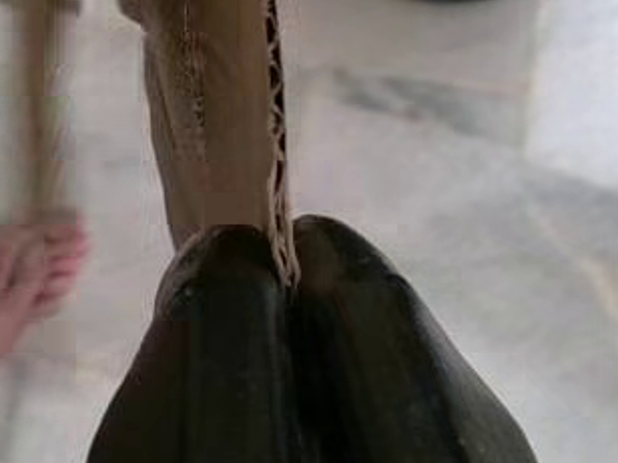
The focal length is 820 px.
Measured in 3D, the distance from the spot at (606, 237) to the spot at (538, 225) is 5.7 centimetres.
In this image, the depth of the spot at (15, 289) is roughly 66.2 centimetres.
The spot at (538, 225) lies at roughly 72.7 centimetres from the camera.
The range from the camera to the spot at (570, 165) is 74.1 centimetres.
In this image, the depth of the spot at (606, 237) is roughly 72.8 centimetres.
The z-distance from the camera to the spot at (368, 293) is 7.4 centimetres.
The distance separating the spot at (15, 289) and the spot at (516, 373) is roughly 41.6 centimetres.
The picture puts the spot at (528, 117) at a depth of 74.9 centimetres.
